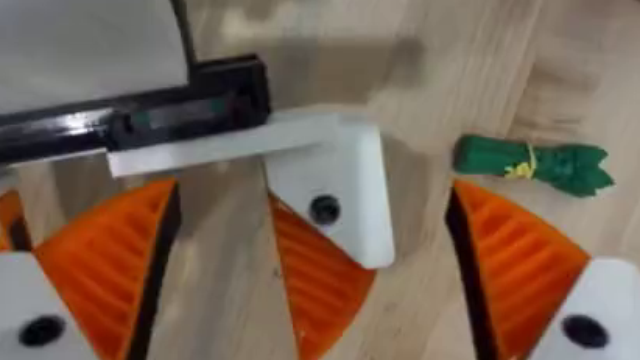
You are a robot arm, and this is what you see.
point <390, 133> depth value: 38 centimetres
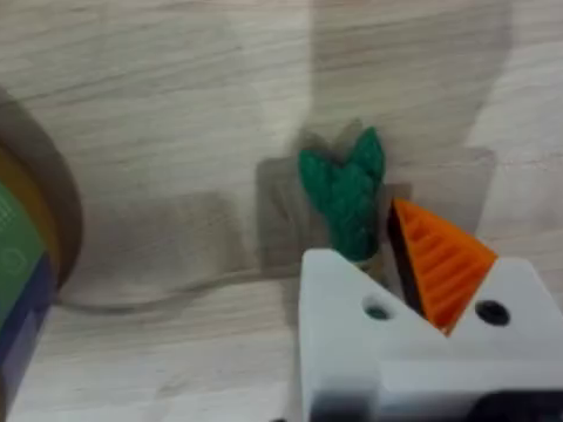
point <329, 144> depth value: 18 centimetres
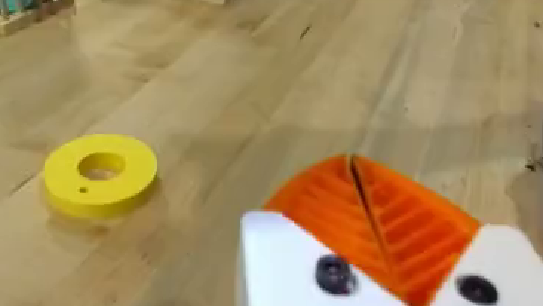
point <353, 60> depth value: 64 centimetres
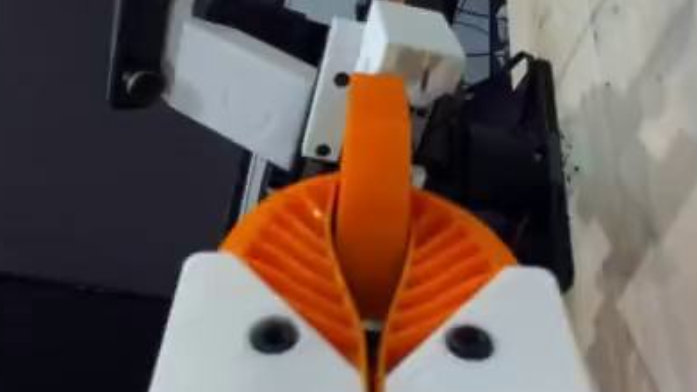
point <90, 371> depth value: 172 centimetres
